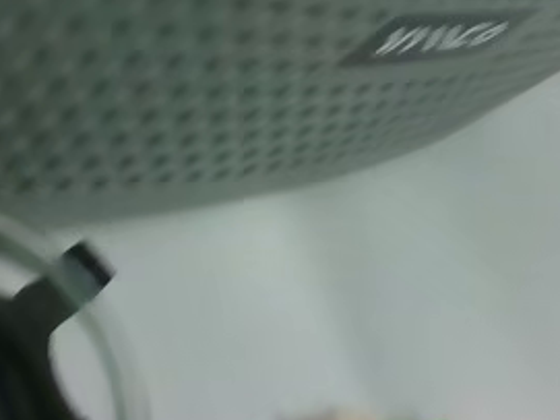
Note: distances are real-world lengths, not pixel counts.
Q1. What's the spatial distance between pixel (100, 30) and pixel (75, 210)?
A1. 9.8 cm

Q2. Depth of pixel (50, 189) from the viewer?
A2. 27.8 cm

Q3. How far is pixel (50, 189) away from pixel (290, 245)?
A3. 11.6 cm

